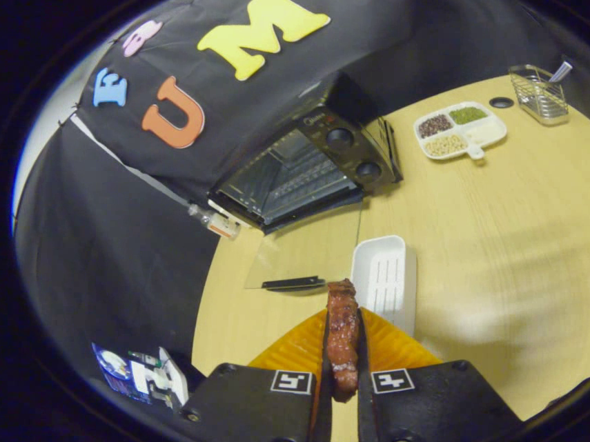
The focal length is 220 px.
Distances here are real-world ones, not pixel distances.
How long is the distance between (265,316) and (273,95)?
2.201ft

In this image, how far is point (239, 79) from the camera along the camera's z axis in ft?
1.786

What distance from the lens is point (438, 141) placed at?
301mm

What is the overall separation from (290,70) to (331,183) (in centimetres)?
43.8

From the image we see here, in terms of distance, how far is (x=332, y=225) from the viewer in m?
0.410

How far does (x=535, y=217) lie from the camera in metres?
0.138

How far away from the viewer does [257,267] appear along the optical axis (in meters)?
0.523

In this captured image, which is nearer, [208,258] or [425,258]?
[425,258]

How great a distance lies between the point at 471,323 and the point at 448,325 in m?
0.025

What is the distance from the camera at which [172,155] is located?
80.7cm

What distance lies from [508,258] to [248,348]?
1.572ft

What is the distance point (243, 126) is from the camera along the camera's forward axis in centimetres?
68.1

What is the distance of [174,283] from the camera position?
31.38 inches

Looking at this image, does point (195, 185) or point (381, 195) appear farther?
point (195, 185)

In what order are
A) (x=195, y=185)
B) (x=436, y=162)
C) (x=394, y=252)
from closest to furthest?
(x=394, y=252) < (x=436, y=162) < (x=195, y=185)

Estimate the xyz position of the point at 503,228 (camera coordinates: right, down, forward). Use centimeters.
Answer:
(23.4, 0.9, 17.0)

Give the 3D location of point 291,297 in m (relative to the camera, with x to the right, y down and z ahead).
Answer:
(-0.011, 0.156, 0.378)

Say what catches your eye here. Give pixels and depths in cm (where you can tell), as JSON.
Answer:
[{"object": "toaster oven", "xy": [304, 169], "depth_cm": 52.3}, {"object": "white tray", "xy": [384, 276], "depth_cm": 25.8}, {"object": "food", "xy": [342, 334]}, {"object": "orange plate", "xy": [294, 348]}]
